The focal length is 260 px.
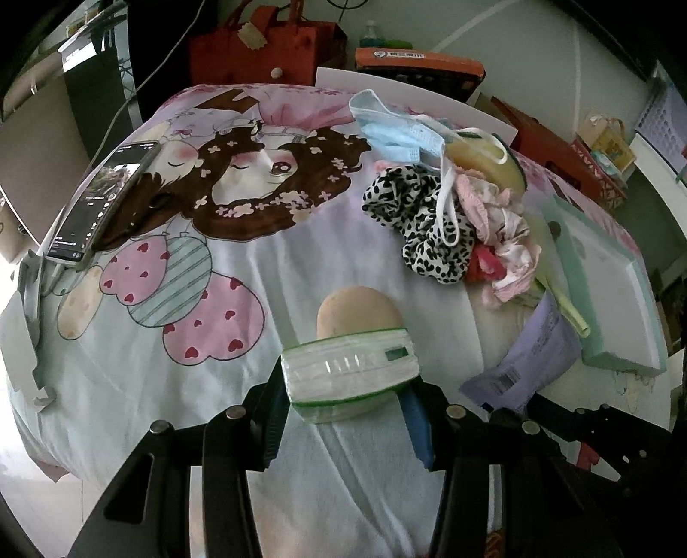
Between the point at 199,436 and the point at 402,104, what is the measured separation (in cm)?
51.8

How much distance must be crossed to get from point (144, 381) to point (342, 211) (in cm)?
18.7

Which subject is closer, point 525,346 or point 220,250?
point 525,346

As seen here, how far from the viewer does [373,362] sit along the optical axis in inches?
3.58

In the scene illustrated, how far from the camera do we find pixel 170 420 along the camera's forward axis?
4.48 inches

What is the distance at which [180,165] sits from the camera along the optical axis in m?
0.201

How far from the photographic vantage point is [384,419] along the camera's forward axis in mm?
134

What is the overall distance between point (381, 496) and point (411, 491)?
0.017m

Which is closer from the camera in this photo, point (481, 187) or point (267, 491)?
point (267, 491)

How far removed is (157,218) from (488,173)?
0.265 m

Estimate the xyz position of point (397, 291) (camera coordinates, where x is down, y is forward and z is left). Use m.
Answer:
(-0.003, 0.174, -0.037)

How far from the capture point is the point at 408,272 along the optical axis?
0.182m

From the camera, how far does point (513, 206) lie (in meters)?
0.152

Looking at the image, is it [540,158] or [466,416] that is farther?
[540,158]

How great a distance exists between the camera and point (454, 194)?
0.489ft

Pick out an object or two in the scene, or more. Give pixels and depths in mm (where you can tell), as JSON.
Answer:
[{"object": "cartoon-print bedsheet", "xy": [172, 387], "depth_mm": 123}, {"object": "phone", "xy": [104, 201]}, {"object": "beige puff-shaped sponge", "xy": [358, 311], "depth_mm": 147}, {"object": "green-edged tissue pack", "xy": [349, 371], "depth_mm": 89}]

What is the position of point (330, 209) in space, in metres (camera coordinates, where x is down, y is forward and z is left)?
(-0.068, 0.202, 0.009)

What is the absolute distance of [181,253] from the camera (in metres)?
0.164
